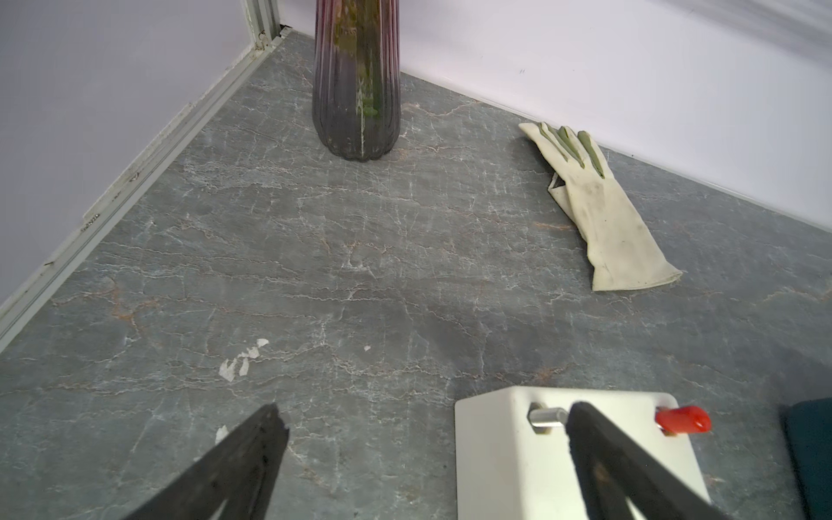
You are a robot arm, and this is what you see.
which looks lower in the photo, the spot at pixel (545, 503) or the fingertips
the spot at pixel (545, 503)

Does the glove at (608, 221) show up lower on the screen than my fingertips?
nope

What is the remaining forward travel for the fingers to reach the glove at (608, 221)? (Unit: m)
roughly 0.299 m

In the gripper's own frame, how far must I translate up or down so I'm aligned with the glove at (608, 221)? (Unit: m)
down: 0.046 m

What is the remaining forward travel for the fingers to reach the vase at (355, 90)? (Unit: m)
roughly 0.267 m

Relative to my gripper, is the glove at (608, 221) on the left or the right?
right

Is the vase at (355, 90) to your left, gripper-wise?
yep

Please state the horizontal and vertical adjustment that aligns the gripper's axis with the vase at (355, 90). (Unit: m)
left: 0.064 m and up: 0.095 m

